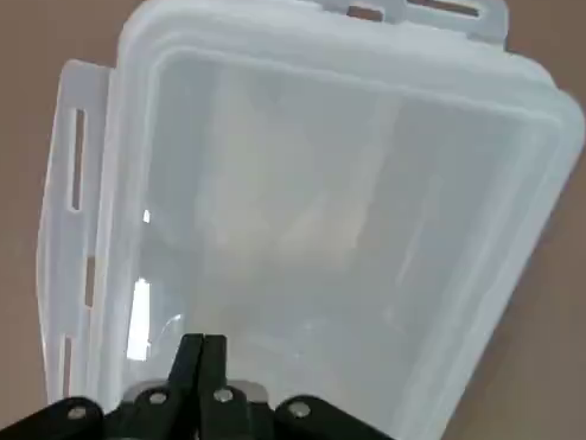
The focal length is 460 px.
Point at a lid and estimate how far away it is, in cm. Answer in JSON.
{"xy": [329, 190], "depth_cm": 26.0}
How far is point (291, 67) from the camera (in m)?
0.154
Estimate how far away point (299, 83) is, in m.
0.231
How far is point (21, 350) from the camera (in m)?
0.328
